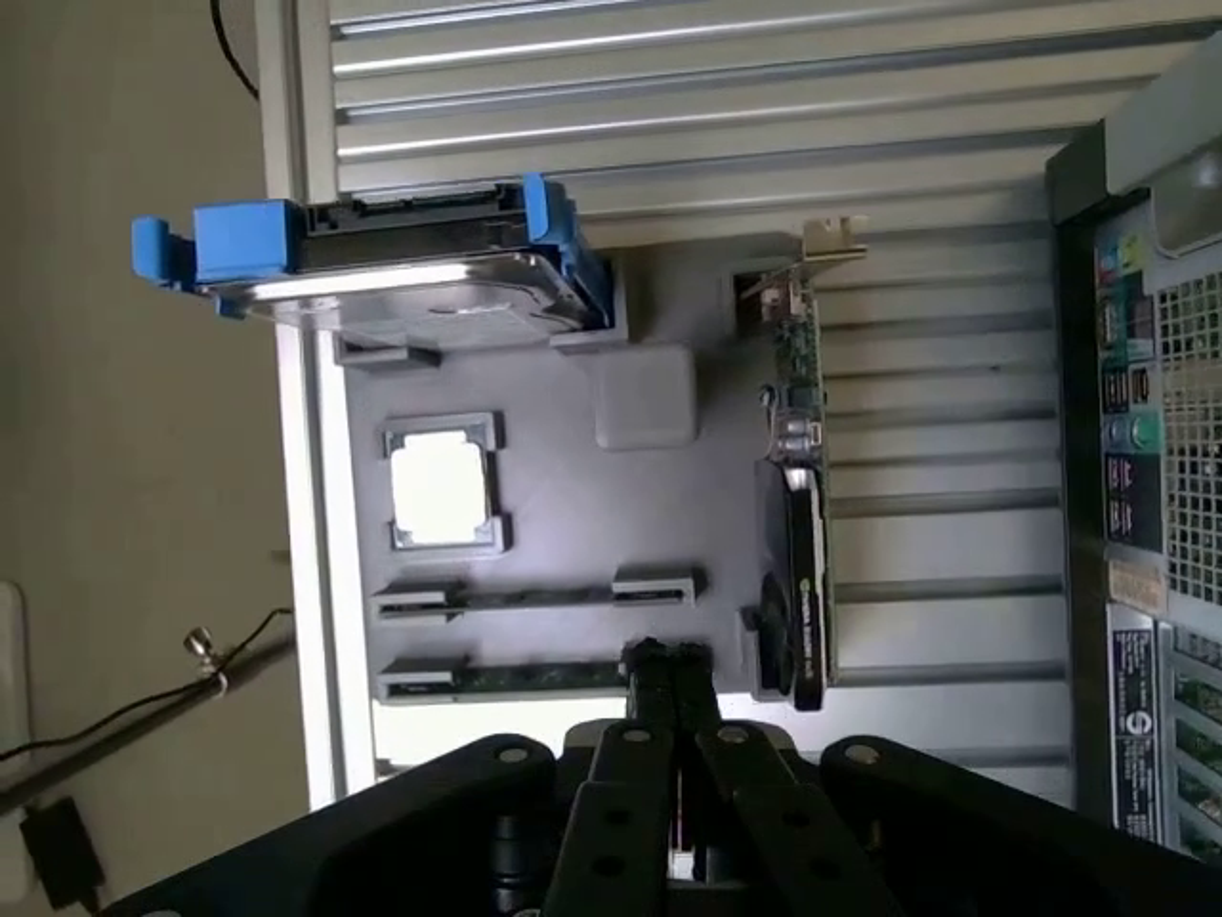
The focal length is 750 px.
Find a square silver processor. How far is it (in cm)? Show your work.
Pixel: (443, 495)
Edge pixels: (439, 418), (451, 557)
Apparent size = √((451 - 439)² + (557 - 418)²) = 140 px
Actual size ≈ 6.3 cm
Distance from the camera = focal length · actual size / apparent size = 750 · 6.3 / 140 = 33.8 cm
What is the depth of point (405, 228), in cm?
20.0
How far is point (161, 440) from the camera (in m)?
1.285
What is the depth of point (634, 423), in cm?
20.5
